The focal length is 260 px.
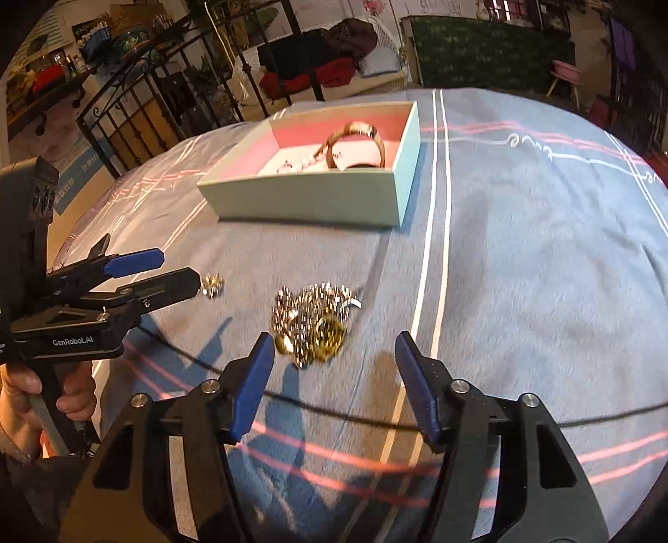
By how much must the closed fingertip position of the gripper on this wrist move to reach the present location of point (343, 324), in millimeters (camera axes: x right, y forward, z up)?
(5, 18, 5)

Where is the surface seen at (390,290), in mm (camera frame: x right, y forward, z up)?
(35, 154, -13)

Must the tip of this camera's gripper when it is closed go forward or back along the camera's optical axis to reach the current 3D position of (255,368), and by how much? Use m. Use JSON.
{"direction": "back", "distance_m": 0.040}

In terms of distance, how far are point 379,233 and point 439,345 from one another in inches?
3.74

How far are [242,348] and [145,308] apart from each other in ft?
0.221

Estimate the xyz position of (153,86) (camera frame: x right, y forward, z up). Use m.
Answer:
(-0.820, 0.719, 0.835)

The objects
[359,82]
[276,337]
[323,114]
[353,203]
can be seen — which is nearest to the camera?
[276,337]

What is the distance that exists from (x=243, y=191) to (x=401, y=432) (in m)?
0.215

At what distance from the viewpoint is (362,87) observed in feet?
3.849

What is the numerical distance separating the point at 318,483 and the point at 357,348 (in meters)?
0.075

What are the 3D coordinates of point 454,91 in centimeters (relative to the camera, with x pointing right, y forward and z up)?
(21.5, 33.7, 31.7)

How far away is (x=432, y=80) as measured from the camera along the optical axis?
1740 millimetres

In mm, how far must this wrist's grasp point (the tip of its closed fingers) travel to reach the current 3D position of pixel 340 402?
32

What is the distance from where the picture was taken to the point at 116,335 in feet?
0.263

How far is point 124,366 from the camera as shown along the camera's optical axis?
0.160 metres

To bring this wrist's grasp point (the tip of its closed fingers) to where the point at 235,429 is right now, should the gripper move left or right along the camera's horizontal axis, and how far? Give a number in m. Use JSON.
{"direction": "left", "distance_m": 0.030}

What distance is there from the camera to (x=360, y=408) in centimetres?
11.1

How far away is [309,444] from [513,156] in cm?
29.9

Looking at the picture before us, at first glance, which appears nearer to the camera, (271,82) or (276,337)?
(276,337)

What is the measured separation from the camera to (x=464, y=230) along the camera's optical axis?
0.540 ft

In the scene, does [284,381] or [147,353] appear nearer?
[284,381]

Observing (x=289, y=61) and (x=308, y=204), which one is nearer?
(x=308, y=204)

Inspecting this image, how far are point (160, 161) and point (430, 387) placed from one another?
846 mm

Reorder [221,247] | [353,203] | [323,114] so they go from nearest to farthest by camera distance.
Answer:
[353,203] < [221,247] < [323,114]

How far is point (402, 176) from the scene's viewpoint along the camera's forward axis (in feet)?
0.559

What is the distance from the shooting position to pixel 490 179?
18.8 centimetres

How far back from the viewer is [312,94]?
1238mm
